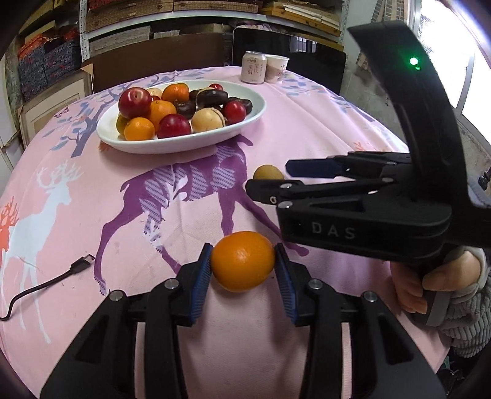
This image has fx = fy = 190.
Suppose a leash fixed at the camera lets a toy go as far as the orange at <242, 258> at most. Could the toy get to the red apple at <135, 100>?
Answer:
no
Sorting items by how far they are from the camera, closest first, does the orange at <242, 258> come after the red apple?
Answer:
no
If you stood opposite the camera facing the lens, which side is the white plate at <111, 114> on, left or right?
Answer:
right
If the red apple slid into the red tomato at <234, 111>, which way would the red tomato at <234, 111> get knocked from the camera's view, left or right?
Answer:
right
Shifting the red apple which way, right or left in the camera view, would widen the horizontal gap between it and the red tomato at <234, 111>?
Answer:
left
